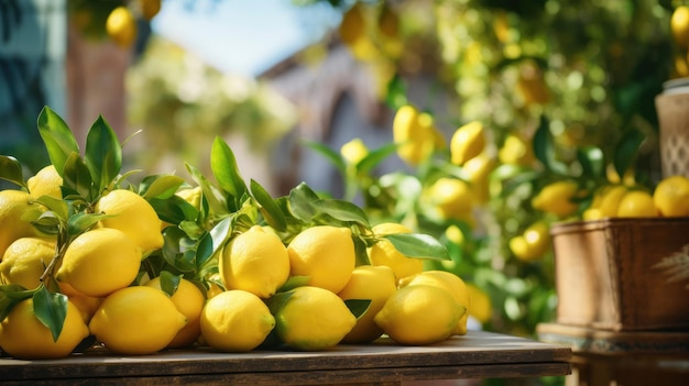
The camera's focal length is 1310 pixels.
Give an estimate of the overall length of the yellow lemon near (137,321). Measure in m. A rough figure will do.
Somewhere around 0.1 m.
Does the green leaf near (102,154) fit in 0.026 m of space side to side? Write 1 for yes and 0 for no.
0
